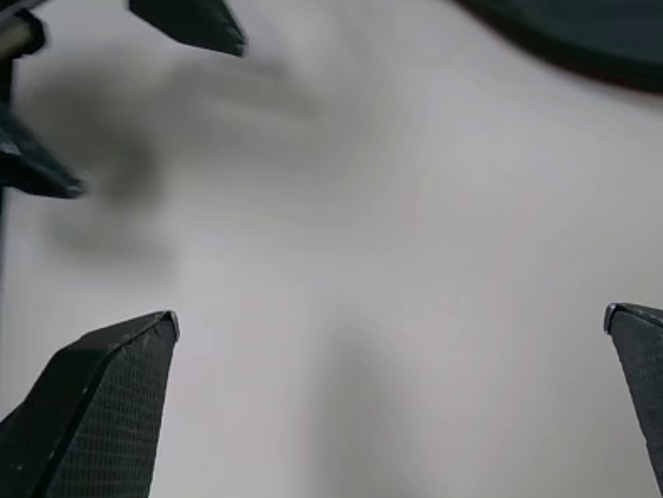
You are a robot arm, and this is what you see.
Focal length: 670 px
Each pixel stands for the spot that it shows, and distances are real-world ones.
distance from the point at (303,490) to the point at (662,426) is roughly 9 cm
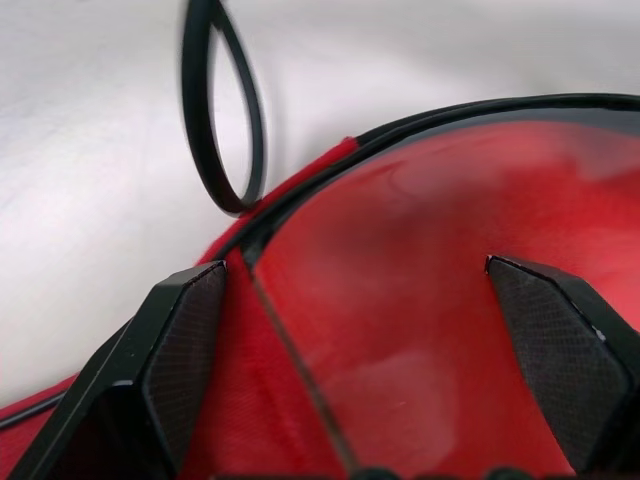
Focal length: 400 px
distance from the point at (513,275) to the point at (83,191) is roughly 12 cm
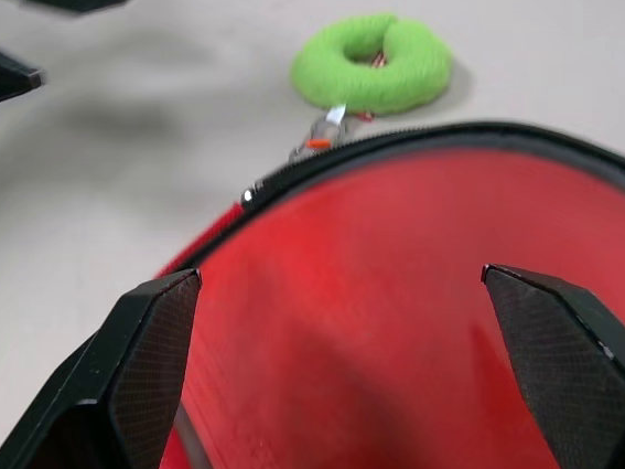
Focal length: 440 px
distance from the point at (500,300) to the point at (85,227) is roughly 18 cm
